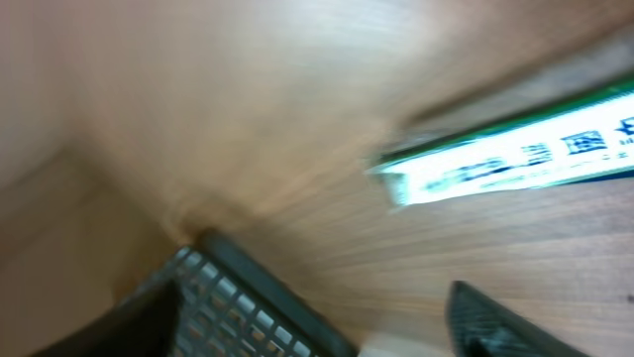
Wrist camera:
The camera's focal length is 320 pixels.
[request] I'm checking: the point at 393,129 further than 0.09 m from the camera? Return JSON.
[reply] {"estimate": true}
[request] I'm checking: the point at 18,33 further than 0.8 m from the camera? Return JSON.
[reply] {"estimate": false}
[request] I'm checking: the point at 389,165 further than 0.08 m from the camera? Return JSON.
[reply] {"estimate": true}
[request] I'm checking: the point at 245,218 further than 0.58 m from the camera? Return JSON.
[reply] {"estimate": false}
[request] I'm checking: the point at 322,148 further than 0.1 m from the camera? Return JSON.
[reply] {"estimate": true}
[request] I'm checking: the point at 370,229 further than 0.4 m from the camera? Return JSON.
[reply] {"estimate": false}
